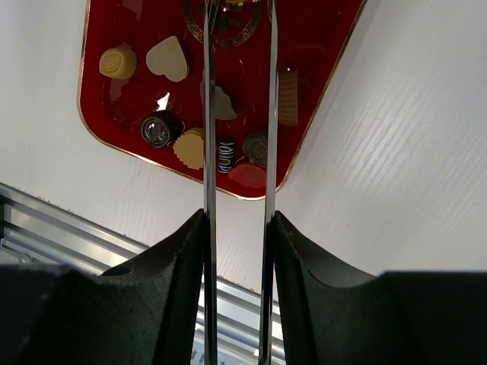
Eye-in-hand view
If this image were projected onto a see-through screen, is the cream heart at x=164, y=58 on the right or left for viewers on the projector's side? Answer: left
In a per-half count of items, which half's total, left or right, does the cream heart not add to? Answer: right
